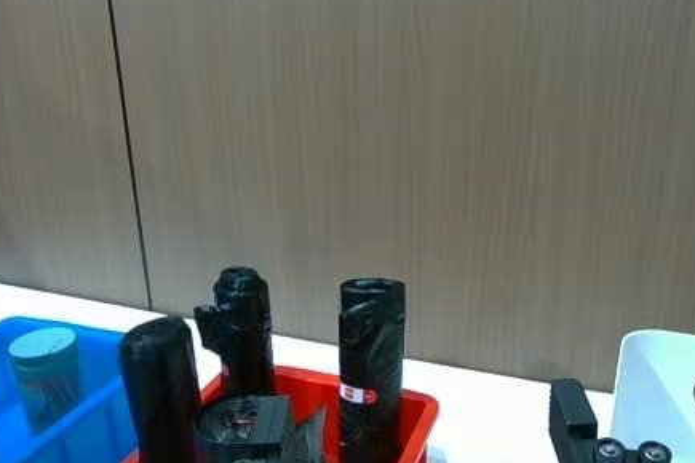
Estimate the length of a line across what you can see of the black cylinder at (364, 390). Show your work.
Physical size ~ 4.1 cm
Opposite edges: (341, 390), (400, 392)
Size in pixels = sqrt((400 - 341)**2 + (392 - 390)**2) = 59 px
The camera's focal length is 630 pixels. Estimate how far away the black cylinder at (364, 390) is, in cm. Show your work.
Depth = focal length * physical size / size in pixels = 630 * 4.1 / 59 = 43.8 cm
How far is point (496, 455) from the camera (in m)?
0.515
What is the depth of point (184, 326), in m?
0.376
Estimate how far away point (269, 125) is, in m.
0.625
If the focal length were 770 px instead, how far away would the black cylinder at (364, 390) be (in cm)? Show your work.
Depth = focal length * physical size / size in pixels = 770 * 4.1 / 59 = 53.5 cm
